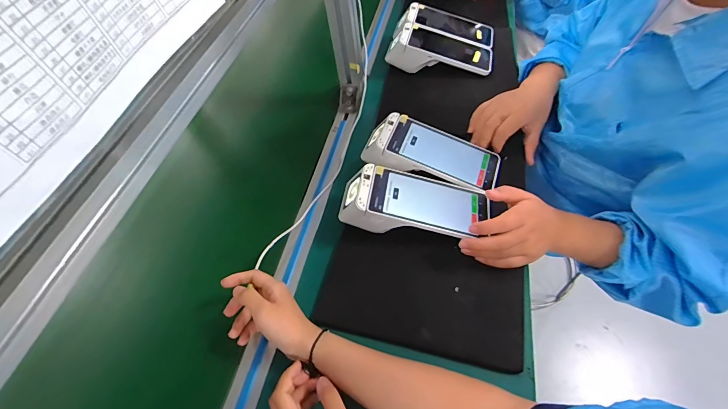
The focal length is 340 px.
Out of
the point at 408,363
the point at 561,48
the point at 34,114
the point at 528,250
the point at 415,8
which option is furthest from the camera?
the point at 415,8

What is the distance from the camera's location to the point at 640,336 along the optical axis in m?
1.00

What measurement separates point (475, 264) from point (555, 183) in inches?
10.89

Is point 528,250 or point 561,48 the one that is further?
point 561,48

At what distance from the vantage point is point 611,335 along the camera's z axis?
3.340 ft

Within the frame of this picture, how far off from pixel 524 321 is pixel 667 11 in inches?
16.85

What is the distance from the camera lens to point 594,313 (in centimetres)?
104.5

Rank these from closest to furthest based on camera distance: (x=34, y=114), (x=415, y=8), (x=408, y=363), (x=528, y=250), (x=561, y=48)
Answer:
(x=34, y=114) < (x=408, y=363) < (x=528, y=250) < (x=561, y=48) < (x=415, y=8)

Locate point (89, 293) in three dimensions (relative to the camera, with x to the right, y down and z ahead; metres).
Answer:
(-0.440, 0.143, 0.551)

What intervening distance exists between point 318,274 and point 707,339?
4.189 ft

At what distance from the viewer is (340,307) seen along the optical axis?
43.8 cm

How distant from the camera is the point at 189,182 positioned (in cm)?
69.5

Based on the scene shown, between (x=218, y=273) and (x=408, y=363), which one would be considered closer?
(x=408, y=363)

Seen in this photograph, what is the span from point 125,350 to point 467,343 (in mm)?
564

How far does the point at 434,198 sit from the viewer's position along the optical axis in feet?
1.56

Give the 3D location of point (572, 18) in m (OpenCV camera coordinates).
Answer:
(0.385, -0.342, 0.633)

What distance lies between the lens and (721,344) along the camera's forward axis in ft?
3.34

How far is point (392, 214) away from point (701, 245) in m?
0.34

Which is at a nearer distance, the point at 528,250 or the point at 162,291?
the point at 528,250

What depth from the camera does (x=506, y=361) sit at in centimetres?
38.1

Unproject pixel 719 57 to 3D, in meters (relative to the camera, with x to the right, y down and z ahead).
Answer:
(0.362, -0.150, 0.349)

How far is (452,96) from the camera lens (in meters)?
0.64

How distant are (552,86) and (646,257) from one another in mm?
300
